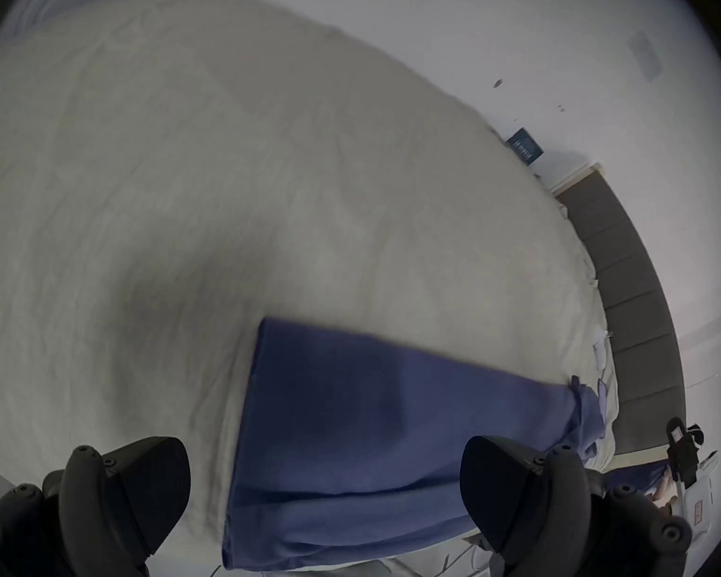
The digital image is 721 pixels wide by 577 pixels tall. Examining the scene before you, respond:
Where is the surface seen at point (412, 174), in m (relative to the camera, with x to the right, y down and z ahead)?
(0.063, -0.133, 0.292)

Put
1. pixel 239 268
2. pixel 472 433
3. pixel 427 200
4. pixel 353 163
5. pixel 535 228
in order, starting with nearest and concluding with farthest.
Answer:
pixel 239 268 → pixel 472 433 → pixel 353 163 → pixel 427 200 → pixel 535 228

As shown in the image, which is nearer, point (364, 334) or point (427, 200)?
point (364, 334)

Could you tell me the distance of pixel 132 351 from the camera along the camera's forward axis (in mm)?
95

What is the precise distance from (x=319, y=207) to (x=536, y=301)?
374 mm

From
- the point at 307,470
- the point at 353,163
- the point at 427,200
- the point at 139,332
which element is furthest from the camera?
the point at 427,200

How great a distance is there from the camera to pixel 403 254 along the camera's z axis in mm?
226

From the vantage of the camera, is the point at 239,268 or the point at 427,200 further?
the point at 427,200

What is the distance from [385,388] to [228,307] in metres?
0.111

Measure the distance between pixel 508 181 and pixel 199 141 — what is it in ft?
2.063

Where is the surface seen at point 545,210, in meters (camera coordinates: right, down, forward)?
(0.581, -0.250, 0.693)

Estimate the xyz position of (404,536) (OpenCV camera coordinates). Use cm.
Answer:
(3.9, 17.4, 13.3)

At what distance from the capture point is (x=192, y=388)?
106 mm

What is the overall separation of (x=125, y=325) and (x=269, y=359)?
8.0 centimetres

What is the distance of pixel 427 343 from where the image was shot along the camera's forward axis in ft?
0.672

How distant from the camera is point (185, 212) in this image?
13.7 cm

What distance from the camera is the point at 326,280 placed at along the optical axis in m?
0.174

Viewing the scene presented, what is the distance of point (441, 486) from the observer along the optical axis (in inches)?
6.44

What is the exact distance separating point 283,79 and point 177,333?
1.017 ft

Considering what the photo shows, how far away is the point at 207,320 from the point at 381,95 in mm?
432

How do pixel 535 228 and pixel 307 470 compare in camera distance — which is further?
pixel 535 228

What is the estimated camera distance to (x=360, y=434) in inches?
5.78

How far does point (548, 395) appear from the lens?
0.998 ft
